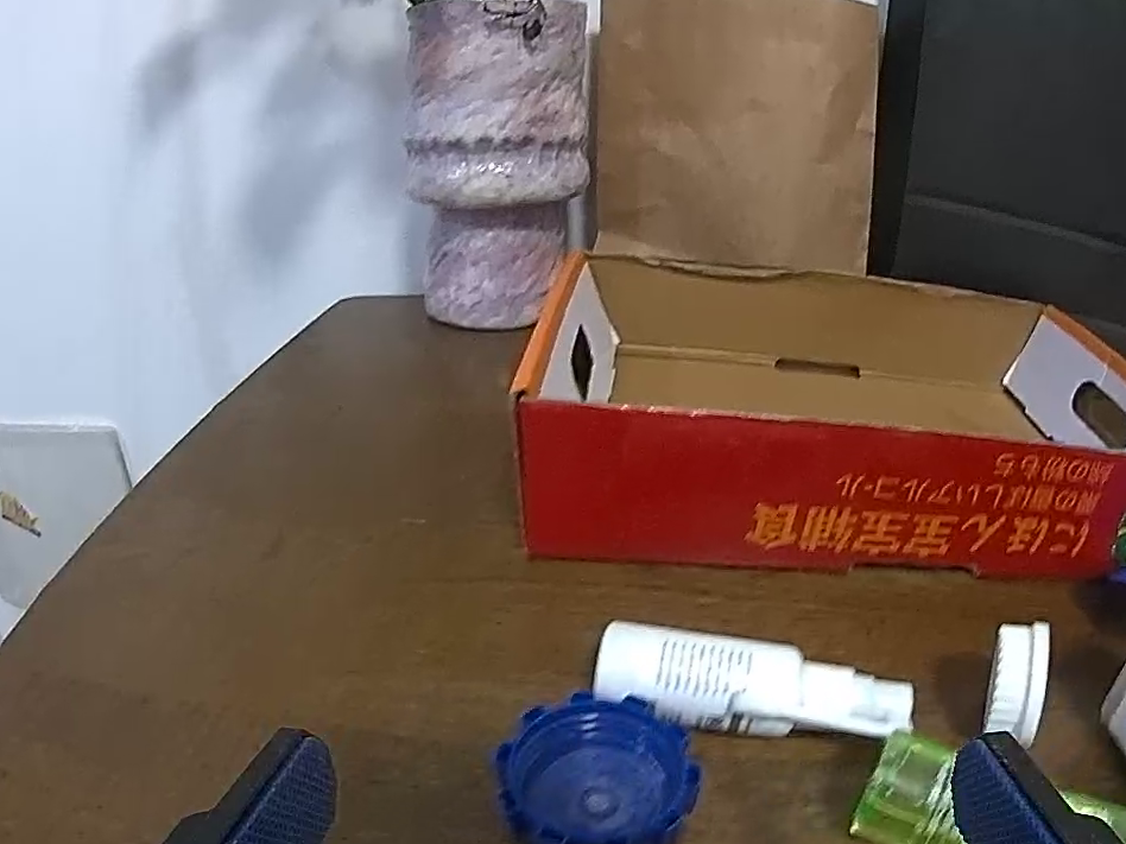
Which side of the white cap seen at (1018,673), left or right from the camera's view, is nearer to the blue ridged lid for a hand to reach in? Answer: Left
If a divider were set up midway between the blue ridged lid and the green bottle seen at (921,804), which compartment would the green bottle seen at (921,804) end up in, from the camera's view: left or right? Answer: Right
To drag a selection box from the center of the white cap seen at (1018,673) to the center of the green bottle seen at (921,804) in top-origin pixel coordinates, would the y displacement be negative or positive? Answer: Positive
